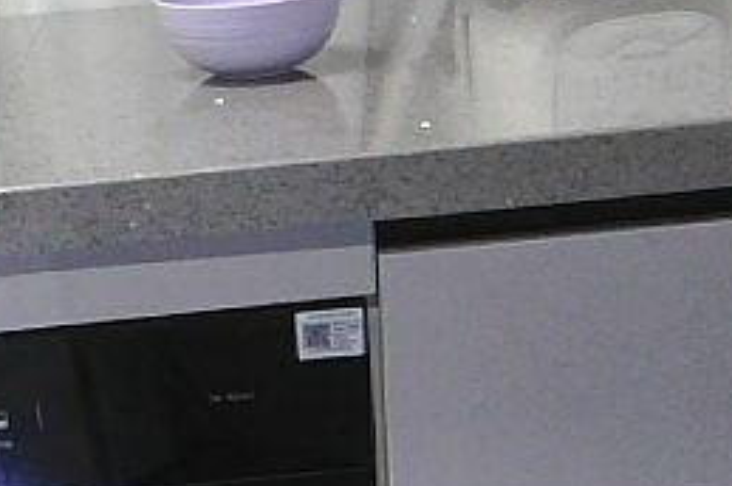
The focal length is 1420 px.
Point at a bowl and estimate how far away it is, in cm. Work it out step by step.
Location: (252, 26)
Edges: (169, 35), (335, 17)
Span in pixels = √((335 − 169)² + (35 − 17)²) = 167 px
Actual span ≈ 11.3 cm
Depth = focal length × actual span / span in pixels = 1420 × 11.3 / 167 = 96.1 cm
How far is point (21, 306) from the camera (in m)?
0.817
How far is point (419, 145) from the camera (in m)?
0.786
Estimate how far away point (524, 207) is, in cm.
82.0
